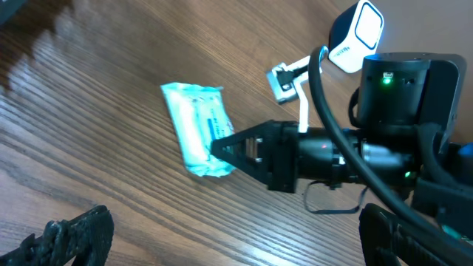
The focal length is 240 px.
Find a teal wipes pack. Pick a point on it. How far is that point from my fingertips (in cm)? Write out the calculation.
Where the fingertips would meet: pixel (234, 218), depth ≈ 9.5 cm
Teal wipes pack: pixel (201, 120), depth ≈ 28.4 cm
Forward = object depth − fingertip depth = 28.4 − 9.5 = 18.9 cm
Right of the fingertips ≈ -4.1 cm
Down from the fingertips ≈ -4.9 cm
Distance = √(forward² + right² + down²) = √(18.9² + (-4.1)² + (-4.9)²) = 20.0 cm
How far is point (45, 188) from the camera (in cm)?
21.9
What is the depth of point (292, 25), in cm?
48.6
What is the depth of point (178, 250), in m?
0.265
